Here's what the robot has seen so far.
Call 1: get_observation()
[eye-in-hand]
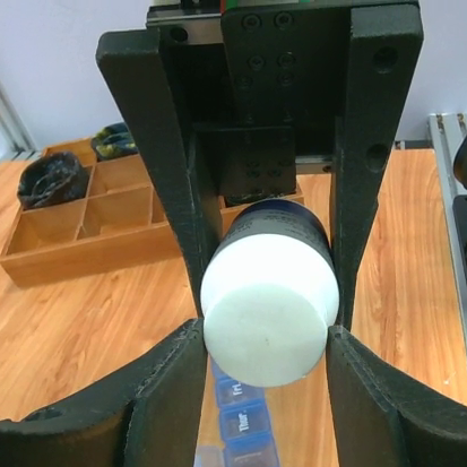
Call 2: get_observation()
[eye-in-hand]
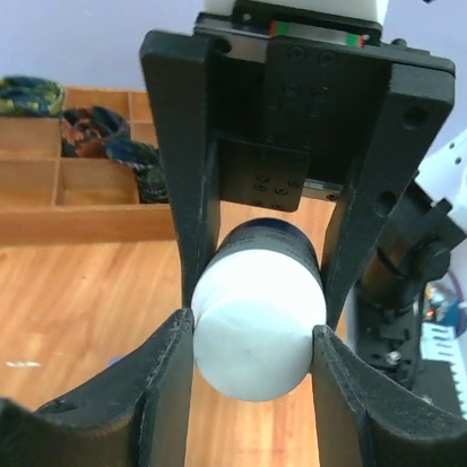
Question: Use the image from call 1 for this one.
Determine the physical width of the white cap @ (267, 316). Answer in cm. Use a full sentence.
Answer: The estimated width of the white cap @ (267, 316) is 4cm.

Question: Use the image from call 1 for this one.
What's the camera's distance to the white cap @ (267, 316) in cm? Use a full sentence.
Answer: The white cap @ (267, 316) appears at a camera distance of 13cm.

